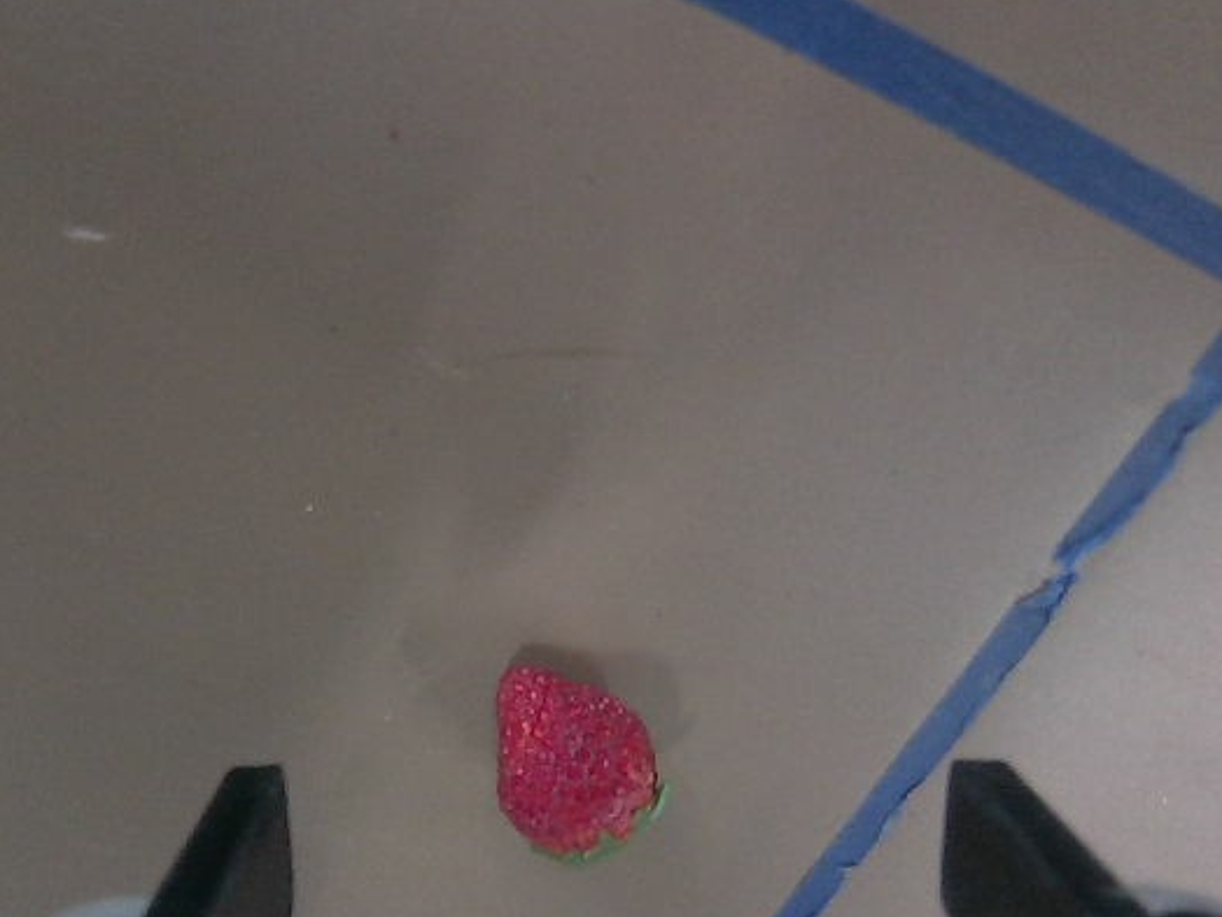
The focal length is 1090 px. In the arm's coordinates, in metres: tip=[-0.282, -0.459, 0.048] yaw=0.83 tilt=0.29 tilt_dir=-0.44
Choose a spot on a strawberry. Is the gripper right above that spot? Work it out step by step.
Strawberry: pixel (579, 785)
Where the gripper would land: (573, 597)
Error right in the picture ≈ -0.002 m
Error up in the picture ≈ -0.025 m
Picture right, in the arm's axes = (cos(yaw), sin(yaw)) = (cos(0.83), sin(0.83)) = (0.675, 0.738)
Picture up, in the arm's axes = (-sin(yaw), cos(yaw)) = (-0.738, 0.675)
Move = error right × picture right + error up × picture up = -0.002 × (0.675, 0.738) + (-0.025) × (-0.738, 0.675) = (0.017, -0.018) m
Target = tip + move = (-0.282, -0.459) + (0.017, -0.018) = (-0.265, -0.477) m
Distance to move = √(0.017² + (-0.018)²) = 0.025 m
Lined up (within 0.02 m)? 0.025 ≥ 0.02, so no
